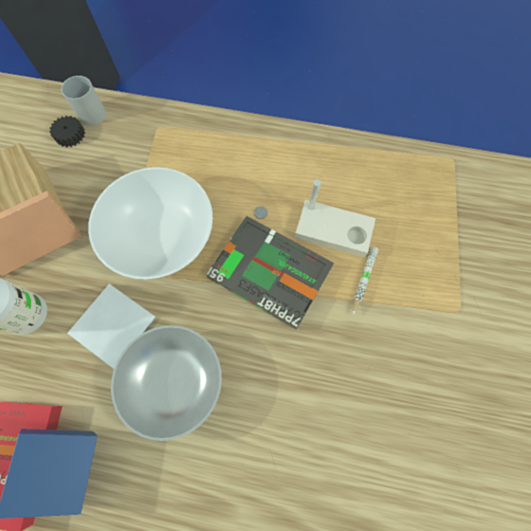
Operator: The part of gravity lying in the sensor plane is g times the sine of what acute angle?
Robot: About 19°.
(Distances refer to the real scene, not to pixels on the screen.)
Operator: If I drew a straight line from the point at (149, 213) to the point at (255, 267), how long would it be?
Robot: About 7.6 in.
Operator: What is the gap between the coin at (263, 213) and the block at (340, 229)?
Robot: About 2.0 in.
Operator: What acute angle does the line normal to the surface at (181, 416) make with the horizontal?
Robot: About 52°.
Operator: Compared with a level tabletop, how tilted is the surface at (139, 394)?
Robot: About 35°.
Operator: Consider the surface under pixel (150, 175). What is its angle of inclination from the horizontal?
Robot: About 66°.
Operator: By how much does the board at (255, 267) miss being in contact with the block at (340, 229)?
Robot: About 0.4 in.
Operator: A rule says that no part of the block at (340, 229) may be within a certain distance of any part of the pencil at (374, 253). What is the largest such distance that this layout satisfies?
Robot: About 0.2 in.
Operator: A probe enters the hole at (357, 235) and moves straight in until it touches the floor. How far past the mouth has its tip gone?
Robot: About 0.6 in.
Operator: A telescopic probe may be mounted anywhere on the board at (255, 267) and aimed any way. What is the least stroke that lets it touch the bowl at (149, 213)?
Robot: About 1.1 in.
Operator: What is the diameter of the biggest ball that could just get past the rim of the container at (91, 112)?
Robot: About 1.8 in.
